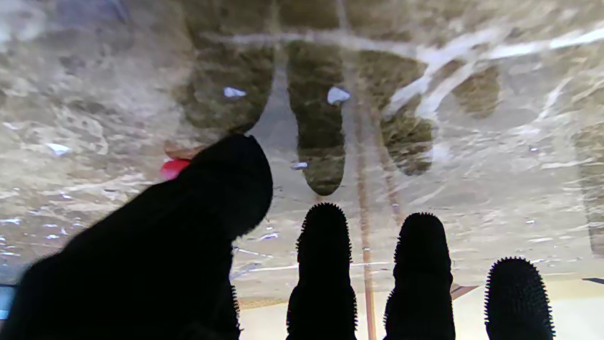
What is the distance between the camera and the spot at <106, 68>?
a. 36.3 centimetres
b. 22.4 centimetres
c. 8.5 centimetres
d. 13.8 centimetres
c.
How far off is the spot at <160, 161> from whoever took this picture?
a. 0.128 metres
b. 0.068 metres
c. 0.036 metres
a.
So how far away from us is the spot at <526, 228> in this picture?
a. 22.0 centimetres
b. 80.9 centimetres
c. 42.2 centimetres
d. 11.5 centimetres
a.
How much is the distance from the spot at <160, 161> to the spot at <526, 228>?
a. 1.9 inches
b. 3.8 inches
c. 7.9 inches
c.
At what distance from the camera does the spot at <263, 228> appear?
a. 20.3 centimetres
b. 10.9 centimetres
a.
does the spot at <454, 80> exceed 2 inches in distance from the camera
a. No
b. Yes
b.
